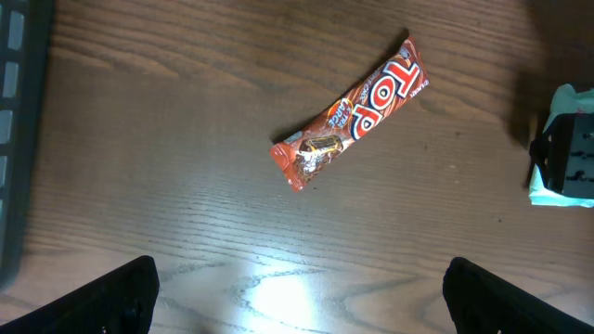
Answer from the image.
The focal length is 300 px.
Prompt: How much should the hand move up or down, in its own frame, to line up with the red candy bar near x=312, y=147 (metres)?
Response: The up/down move of the end effector in its own frame that lines it up with the red candy bar near x=312, y=147 is 0.035 meters down.

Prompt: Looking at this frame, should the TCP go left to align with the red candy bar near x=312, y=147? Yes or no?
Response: No

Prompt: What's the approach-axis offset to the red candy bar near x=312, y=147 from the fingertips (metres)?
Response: Counting only the direction the gripper points, the red candy bar near x=312, y=147 is ahead of the jaw tips by 0.190 meters.

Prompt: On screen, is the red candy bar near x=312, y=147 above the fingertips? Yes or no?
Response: Yes.

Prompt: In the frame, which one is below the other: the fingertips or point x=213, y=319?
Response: In the frame, point x=213, y=319 is below the fingertips.

